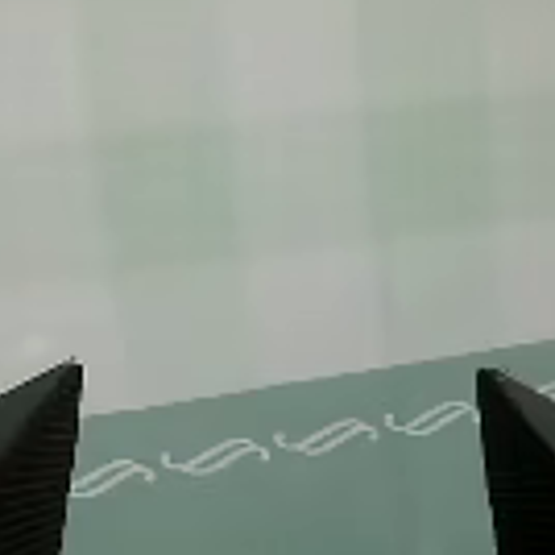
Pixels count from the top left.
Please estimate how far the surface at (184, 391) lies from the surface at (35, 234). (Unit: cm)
6.3 centimetres

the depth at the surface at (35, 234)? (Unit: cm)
27.5 centimetres, roughly.

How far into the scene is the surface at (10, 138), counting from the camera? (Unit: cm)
26.9 centimetres, roughly.

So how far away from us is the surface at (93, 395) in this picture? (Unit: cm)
The camera is 28.6 centimetres from the surface at (93, 395).

